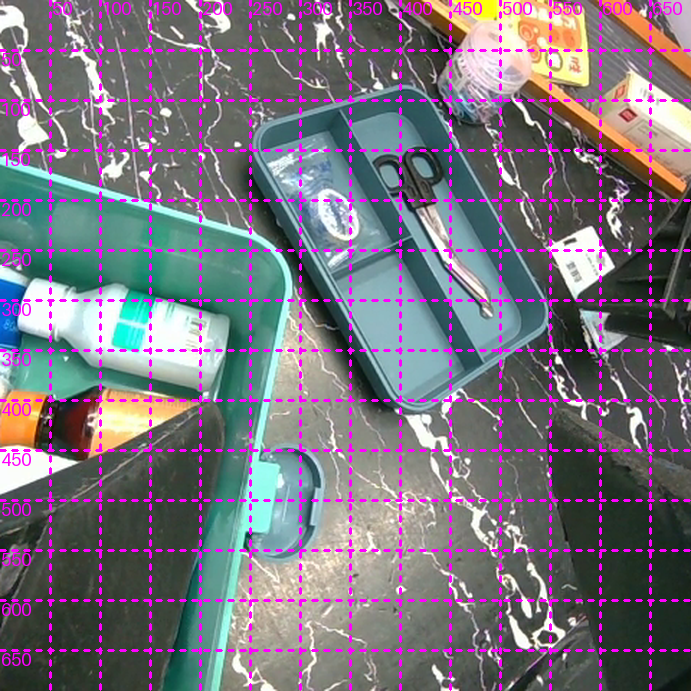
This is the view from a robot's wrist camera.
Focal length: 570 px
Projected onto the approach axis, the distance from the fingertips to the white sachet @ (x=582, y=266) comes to 11.6 inches.
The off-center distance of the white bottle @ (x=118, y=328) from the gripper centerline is 5.3 inches to the left.
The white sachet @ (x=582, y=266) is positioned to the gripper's right.
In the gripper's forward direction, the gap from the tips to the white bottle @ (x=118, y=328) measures 4.3 inches.
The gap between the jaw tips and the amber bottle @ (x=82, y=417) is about 7.4 inches.
